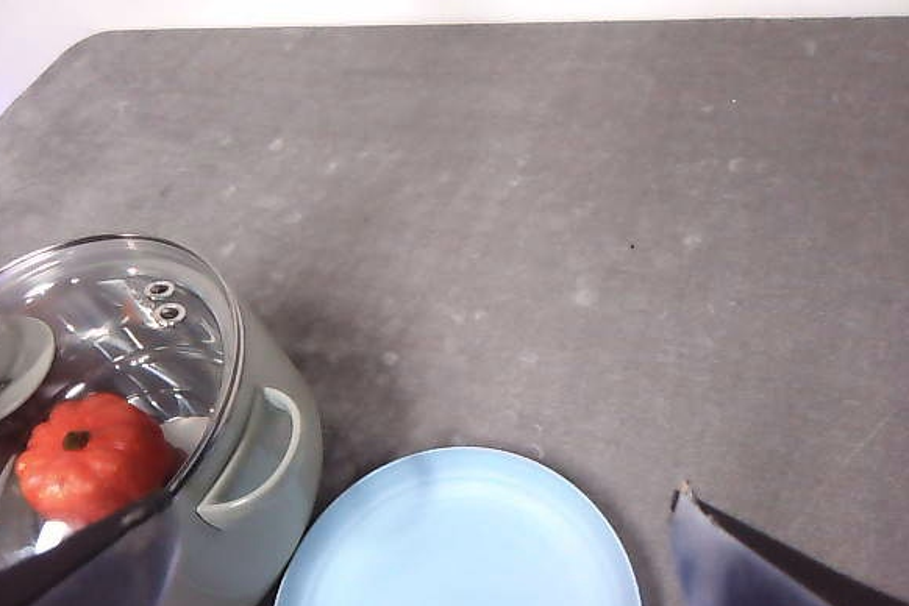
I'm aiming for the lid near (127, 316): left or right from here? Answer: left
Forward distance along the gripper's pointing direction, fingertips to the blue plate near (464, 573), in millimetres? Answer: about 221 millimetres
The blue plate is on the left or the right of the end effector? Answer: right
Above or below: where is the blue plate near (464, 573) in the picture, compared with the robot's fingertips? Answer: below
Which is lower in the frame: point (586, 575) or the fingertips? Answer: point (586, 575)
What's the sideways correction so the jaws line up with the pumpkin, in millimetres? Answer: left 179 millimetres
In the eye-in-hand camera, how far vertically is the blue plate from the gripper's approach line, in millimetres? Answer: down 183 millimetres
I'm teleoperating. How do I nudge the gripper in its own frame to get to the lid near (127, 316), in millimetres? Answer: left 191 millimetres, down 57 millimetres and forward 320 millimetres
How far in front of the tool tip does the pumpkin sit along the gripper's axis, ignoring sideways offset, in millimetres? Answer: about 232 millimetres
